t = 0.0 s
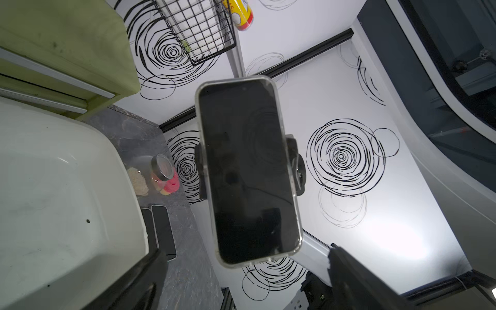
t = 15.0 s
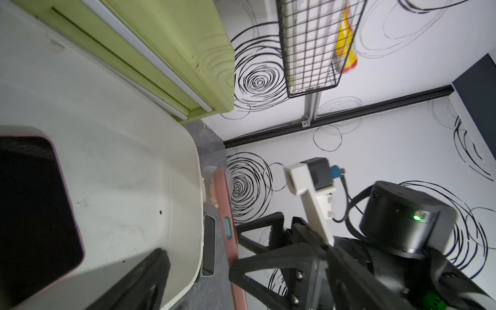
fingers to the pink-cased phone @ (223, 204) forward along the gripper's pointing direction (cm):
6.7
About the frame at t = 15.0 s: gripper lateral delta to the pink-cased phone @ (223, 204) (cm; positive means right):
-2.1
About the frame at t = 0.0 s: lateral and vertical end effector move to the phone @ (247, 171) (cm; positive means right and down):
0.2, -0.7
